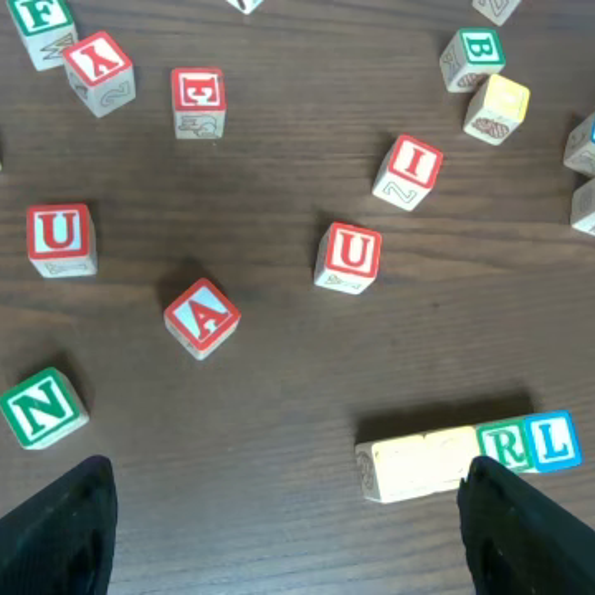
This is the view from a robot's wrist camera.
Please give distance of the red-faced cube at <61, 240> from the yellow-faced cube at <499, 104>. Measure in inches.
11.4 in
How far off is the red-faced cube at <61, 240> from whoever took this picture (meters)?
0.278 m
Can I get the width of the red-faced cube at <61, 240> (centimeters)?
3.3 cm
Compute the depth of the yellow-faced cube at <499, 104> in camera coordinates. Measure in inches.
14.1 in
